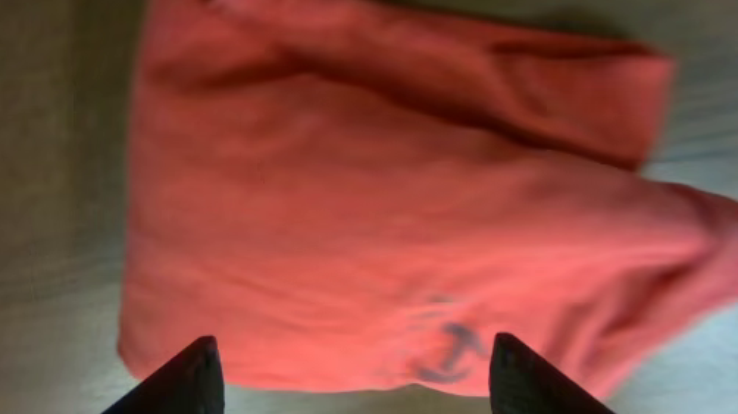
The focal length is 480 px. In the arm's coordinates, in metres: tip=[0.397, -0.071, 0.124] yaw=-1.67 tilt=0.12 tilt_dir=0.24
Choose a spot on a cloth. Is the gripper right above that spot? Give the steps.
Cloth: pixel (396, 206)
Going straight down, the gripper lands at: (368, 184)
Gap right in the image: about 0.012 m
Gap up in the image: about -0.009 m
Image right, in the arm's axes = (cos(yaw), sin(yaw)) = (cos(-1.67), sin(-1.67)) = (-0.099, -0.995)
Image up, in the arm's axes = (-sin(yaw), cos(yaw)) = (0.995, -0.099)
Move = gap right * image right + gap up * image up = 0.012 * (-0.099, -0.995) + (-0.009) * (0.995, -0.099) = (-0.010, -0.011) m
Goal = tip + move = (0.397, -0.071) + (-0.010, -0.011) = (0.387, -0.082) m
Length of the move = sqrt((-0.010)^2 + (-0.011)^2) = 0.015 m
Lined up (within 0.02 m)? 0.015 < 0.02, so yes
